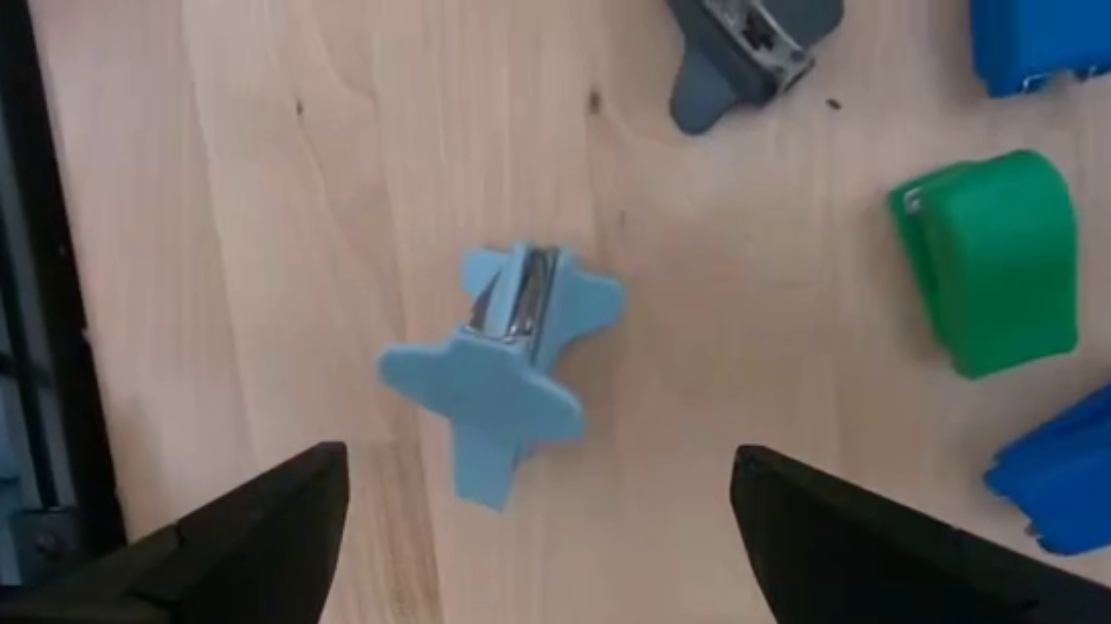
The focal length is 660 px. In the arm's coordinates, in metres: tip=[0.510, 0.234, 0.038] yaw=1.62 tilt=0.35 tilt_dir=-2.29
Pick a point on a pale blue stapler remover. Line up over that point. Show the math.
Pale blue stapler remover: pixel (473, 375)
Where the gripper would land: (583, 423)
Offset right in the image ≈ -0.013 m
Offset up in the image ≈ 0.017 m
Image right, in the arm's axes = (cos(yaw), sin(yaw)) = (cos(1.62), sin(1.62)) = (-0.049, 0.999)
Image up, in the arm's axes = (-sin(yaw), cos(yaw)) = (-0.999, -0.049)
Move = offset right × image right + offset up × image up = -0.013 × (-0.049, 0.999) + 0.017 × (-0.999, -0.049) = (-0.016, -0.014) m
New position = tip + move = (0.510, 0.234) + (-0.016, -0.014) = (0.494, 0.220) m
Length of the move = √((-0.016)² + (-0.014)²) = 0.021 m
Already lined up (within 0.02 m)? 0.021 ≥ 0.02, so no
